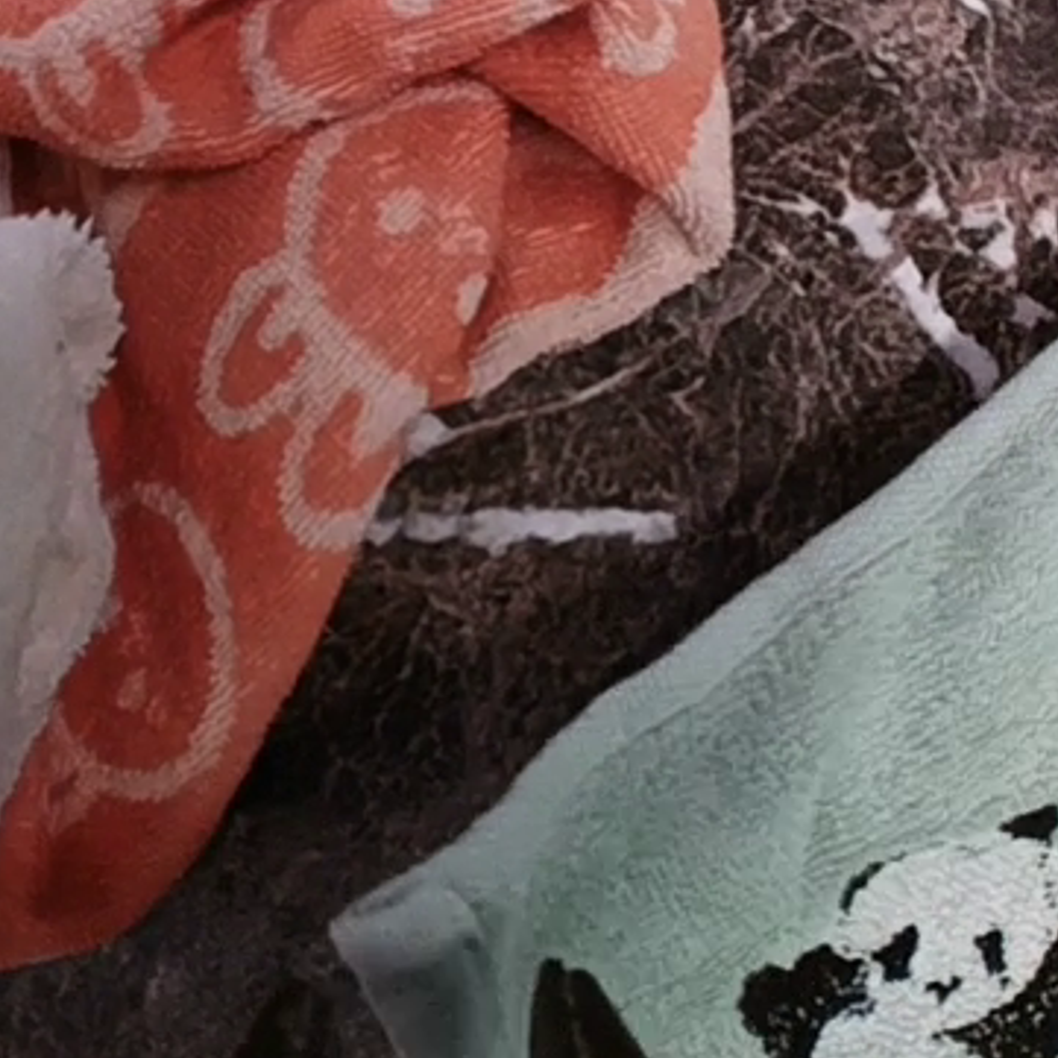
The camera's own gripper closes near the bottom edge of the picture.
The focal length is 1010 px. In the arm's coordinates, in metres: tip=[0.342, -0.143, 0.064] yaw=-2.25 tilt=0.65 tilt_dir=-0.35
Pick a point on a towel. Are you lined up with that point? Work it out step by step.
Towel: pixel (962, 868)
Where the gripper would land if lowered straight down: (515, 911)
Offset right in the image ≈ 0.067 m
Offset up in the image ≈ 0.004 m
Image right, in the arm's axes = (cos(yaw), sin(yaw)) = (cos(-2.25), sin(-2.25)) = (-0.628, -0.778)
Image up, in the arm's axes = (-sin(yaw), cos(yaw)) = (0.778, -0.628)
Move = offset right × image right + offset up × image up = 0.067 × (-0.628, -0.778) + 0.004 × (0.778, -0.628) = (-0.039, -0.055) m
Target = tip + move = (0.342, -0.143) + (-0.039, -0.055) = (0.303, -0.198) m
Distance to move = √((-0.039)² + (-0.055)²) = 0.067 m
Lined up (within 0.02 m)? 0.067 ≥ 0.02, so no
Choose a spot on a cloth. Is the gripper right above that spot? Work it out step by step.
Cloth: pixel (364, 63)
Where the gripper would land if lowered straight down: (515, 911)
Offset right in the image ≈ -0.009 m
Offset up in the image ≈ 0.113 m
Image right, in the arm's axes = (cos(yaw), sin(yaw)) = (cos(-2.25), sin(-2.25)) = (-0.628, -0.778)
Image up, in the arm's axes = (-sin(yaw), cos(yaw)) = (0.778, -0.628)
Move = offset right × image right + offset up × image up = -0.009 × (-0.628, -0.778) + 0.113 × (0.778, -0.628) = (0.094, -0.064) m
Target = tip + move = (0.342, -0.143) + (0.094, -0.064) = (0.436, -0.207) m
Distance to move = √(0.094² + (-0.064)²) = 0.114 m
Lined up (within 0.02 m)? 0.114 ≥ 0.02, so no
